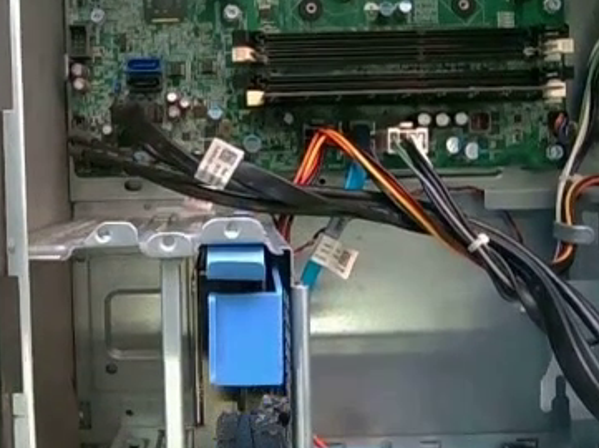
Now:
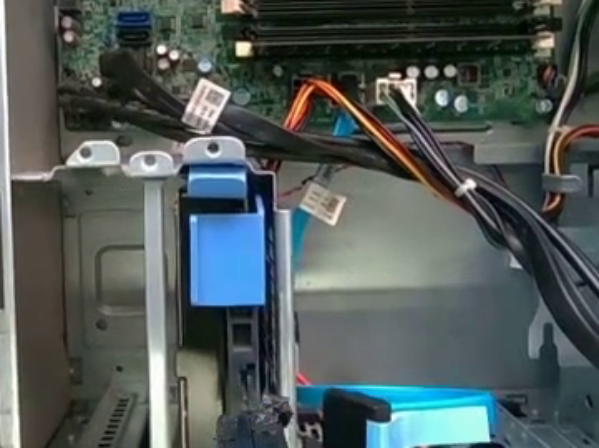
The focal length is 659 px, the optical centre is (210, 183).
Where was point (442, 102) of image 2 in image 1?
[452, 148]
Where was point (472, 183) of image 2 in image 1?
[484, 238]
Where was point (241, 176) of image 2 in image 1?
[259, 257]
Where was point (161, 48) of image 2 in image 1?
[172, 96]
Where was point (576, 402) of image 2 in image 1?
[587, 446]
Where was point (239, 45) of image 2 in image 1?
[250, 94]
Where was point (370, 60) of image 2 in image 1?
[381, 106]
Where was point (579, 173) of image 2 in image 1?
[591, 223]
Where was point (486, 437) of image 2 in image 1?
out of view
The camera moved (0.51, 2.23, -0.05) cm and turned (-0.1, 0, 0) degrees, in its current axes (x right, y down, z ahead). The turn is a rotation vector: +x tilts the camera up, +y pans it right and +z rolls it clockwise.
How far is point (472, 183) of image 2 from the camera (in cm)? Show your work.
Match in image 1: (484, 238)
Lens distortion: small
Corrected for the turn = (484, 238) rotated by (0.1, 0, 0) degrees = (484, 237)
Disparity in y = 237 - 183 = 54 px
Pixels from centre = 237 - 183 = 54 px
Depth = (focal length * move down - pixels from centre * move ahead) / disparity = (659 * 2.23 - 54 * (-0.05)) / 54 = (1469.57 - (-2.7)) / 54 = 1472.27 / 54 = 27.3 cm
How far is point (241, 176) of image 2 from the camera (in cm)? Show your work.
Match in image 1: (259, 257)
Lens distortion: small
Corrected for the turn = (259, 257) rotated by (0.1, 0, 0) degrees = (259, 256)
Disparity in y = 256 - 176 = 80 px
Pixels from centre = 256 - 183 = 73 px
Depth = (focal length * move down - pixels from centre * move ahead) / disparity = (659 * 2.23 - 73 * (-0.05)) / 80 = (1469.57 - (-3.65)) / 80 = 1473.22 / 80 = 18.4 cm
